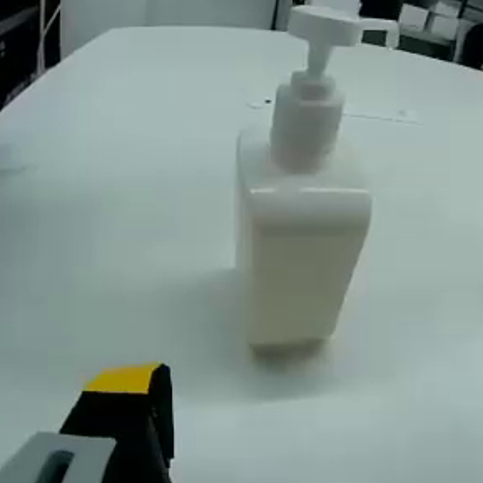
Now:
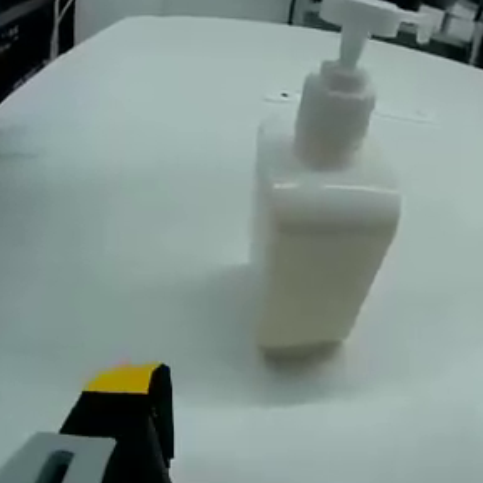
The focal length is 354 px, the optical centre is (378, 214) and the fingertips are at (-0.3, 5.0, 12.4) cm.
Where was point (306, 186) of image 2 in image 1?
[283, 190]
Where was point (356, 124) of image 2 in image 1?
[326, 130]
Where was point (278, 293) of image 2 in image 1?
[262, 293]
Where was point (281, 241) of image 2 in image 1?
[261, 244]
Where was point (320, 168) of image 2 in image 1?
[295, 173]
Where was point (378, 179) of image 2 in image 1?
[350, 181]
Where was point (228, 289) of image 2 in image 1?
[216, 292]
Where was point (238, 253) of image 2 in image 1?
[224, 257]
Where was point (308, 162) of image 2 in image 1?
[283, 168]
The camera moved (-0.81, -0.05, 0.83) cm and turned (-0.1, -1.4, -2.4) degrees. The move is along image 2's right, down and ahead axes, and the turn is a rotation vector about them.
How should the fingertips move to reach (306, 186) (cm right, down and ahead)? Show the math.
Same point in image 1: (283, 190)
Lens distortion: too large to triangulate
Depth ~ 14.1 cm
Right of the camera = (x - centre x) * depth / focal length = (306 - 378) * 14.1 / 354 = -2.9 cm
Down from the camera = (y - centre y) * depth / focal length = (186 - 214) * 14.1 / 354 = -1.1 cm
Offset = (right, down, depth) - fingertips = (-2.9, -1.1, 14.1) - (-0.3, 5.0, 12.4) = (-2.6, -6.1, 1.7) cm
Is that point where the fingertips would close? no
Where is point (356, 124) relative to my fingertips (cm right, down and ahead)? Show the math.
Same point in image 1: (326, 130)
Lens distortion: small
With the camera's turn undone = (326, 130) rotated by (0.1, 1.4, 2.4) degrees = (338, 128)
Disparity in x = 338 - 356 = -18 px
Pixels from centre = 338 - 378 = -40 px
Depth = (focal length * move right - pixels from centre * move ahead) / disparity = (354 * (-0.81) - (-40) * 0.83) / (-18) = (-286.74 - (-33.2)) / (-18) = -253.54 / (-18) = 14.1 cm
Right of the camera = (x - centre x) * depth / focal length = (356 - 378) * 14.1 / 354 = -0.9 cm
Down from the camera = (y - centre y) * depth / focal length = (124 - 214) * 14.1 / 354 = -3.6 cm
Offset = (right, down, depth) - fingertips = (-0.9, -3.6, 14.1) - (-0.3, 5.0, 12.4) = (-0.6, -8.6, 1.7) cm
Is that point where the fingertips would close? no
